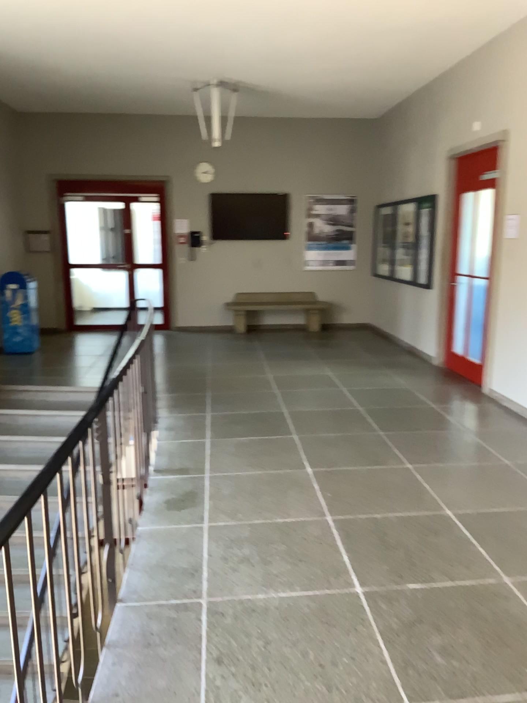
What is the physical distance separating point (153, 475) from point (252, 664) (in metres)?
1.82

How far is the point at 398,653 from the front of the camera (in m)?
2.21

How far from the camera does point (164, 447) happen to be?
4.27 metres

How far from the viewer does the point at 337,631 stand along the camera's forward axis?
234cm

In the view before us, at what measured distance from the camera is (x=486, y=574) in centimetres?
273

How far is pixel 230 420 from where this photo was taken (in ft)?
16.0

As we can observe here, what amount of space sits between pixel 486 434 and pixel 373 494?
1519 mm

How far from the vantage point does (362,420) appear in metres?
4.88

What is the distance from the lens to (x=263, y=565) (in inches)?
110

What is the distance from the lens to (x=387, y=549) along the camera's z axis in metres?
2.94

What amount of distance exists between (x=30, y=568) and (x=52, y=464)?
0.31 m

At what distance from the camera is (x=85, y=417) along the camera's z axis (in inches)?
87.9

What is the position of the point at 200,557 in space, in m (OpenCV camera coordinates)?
(-0.30, 1.05, 2.88)

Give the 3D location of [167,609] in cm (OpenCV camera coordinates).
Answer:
(-40, 112, 248)

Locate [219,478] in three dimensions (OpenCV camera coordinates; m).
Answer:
(-0.28, 0.86, 3.79)

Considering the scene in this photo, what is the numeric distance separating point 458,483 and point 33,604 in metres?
2.76

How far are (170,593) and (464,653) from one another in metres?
1.23
